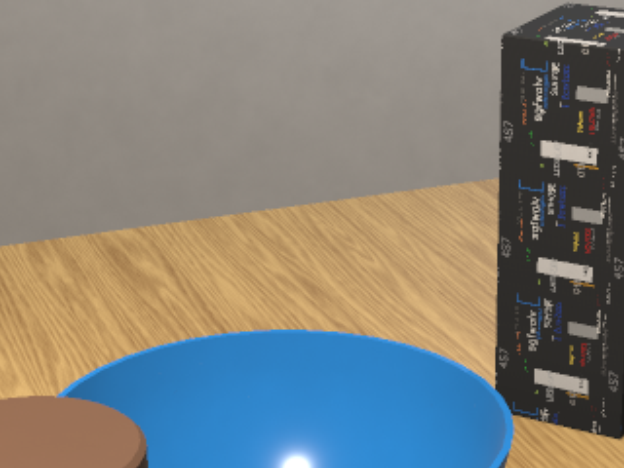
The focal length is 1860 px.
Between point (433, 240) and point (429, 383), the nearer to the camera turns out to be point (429, 383).
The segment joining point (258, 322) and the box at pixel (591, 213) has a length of 237 mm.
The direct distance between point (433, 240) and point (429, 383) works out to 340 mm.
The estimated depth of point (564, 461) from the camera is 844 mm.
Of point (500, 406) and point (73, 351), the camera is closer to point (500, 406).
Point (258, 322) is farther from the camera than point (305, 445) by 198 mm.
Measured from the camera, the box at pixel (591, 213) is 834 mm away.
